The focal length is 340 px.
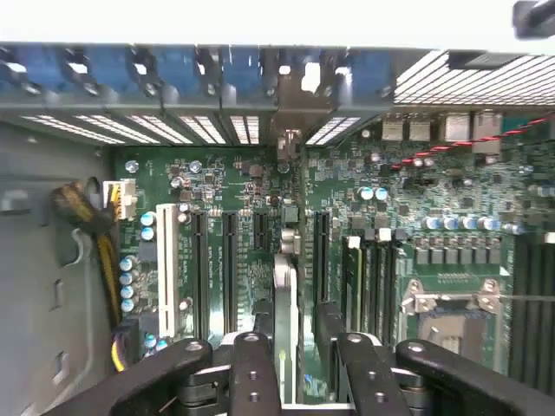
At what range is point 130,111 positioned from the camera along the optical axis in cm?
12.5

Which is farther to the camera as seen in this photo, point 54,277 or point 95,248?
point 95,248

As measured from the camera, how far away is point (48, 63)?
0.103 meters

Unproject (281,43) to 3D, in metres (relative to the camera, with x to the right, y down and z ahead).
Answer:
(0.001, -0.039, 0.079)

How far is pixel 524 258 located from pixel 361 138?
0.480ft

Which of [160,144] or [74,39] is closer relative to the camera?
[74,39]

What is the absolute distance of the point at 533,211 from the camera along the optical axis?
0.240 meters

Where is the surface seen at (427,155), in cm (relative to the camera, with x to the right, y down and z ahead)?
(10.2, -3.8, 22.9)

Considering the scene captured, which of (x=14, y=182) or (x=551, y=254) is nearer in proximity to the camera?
(x=14, y=182)

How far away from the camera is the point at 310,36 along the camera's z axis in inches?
3.11

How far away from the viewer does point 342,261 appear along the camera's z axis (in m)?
0.234

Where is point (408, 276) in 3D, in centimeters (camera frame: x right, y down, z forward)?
(9.3, 4.5, 23.8)

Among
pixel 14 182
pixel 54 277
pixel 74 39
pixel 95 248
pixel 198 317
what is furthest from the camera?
pixel 198 317

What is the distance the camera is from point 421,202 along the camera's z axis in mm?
236

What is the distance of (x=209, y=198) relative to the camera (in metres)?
0.229

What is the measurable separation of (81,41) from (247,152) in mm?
154

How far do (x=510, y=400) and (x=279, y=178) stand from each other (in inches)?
6.96

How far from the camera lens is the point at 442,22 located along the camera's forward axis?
81 millimetres

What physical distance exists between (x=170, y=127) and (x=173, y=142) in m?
0.052

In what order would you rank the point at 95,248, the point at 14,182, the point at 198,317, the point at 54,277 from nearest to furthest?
the point at 14,182
the point at 54,277
the point at 95,248
the point at 198,317

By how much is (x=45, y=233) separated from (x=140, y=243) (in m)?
0.066

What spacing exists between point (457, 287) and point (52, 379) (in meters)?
0.253

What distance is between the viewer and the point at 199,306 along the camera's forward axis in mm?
231
